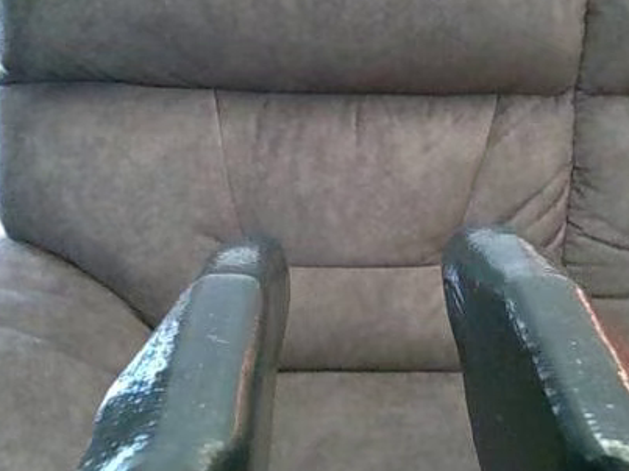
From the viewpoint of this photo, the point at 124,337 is 66 centimetres away.
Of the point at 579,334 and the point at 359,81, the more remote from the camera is the point at 359,81.
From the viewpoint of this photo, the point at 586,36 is 69 centimetres away.
